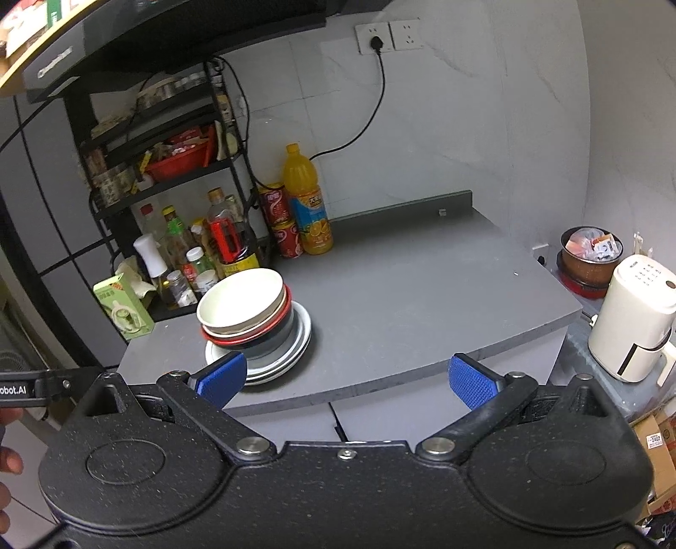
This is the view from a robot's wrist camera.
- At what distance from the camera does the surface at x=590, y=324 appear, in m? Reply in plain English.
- From the lens, the surface at x=590, y=324 is about 0.679 m away.
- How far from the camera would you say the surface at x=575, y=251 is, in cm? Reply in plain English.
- Relative to the camera, the surface at x=575, y=251 sits at a depth of 78.1 cm.
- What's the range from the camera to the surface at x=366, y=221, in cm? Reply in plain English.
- The camera sees the surface at x=366, y=221 at a depth of 83.8 cm.
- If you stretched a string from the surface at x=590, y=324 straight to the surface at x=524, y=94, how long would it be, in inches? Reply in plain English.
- The 3D distance between the surface at x=590, y=324 and the surface at x=524, y=94 comes to 26.8 in.
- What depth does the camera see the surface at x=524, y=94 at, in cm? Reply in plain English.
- The surface at x=524, y=94 has a depth from the camera of 69.0 cm.
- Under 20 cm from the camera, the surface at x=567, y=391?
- Yep
